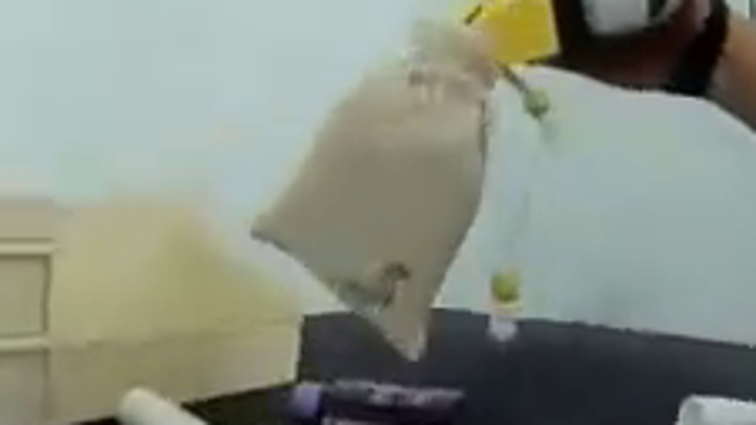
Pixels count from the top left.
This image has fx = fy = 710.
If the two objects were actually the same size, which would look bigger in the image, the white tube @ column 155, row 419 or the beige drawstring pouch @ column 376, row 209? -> The beige drawstring pouch.
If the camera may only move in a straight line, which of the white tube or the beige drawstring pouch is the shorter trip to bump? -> The beige drawstring pouch.
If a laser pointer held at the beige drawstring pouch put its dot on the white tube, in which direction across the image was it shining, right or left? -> Left.
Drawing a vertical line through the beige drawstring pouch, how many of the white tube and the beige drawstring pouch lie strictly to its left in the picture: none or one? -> One.
